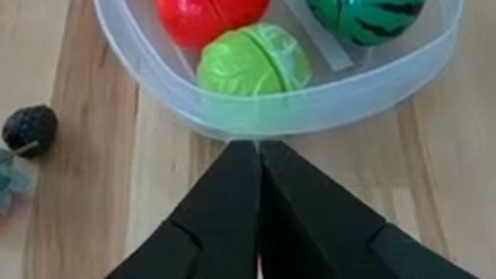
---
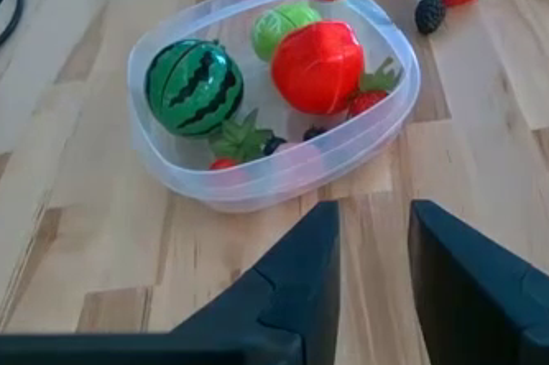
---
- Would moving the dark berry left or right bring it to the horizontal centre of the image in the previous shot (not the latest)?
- Right
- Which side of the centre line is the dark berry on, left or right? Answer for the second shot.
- Right
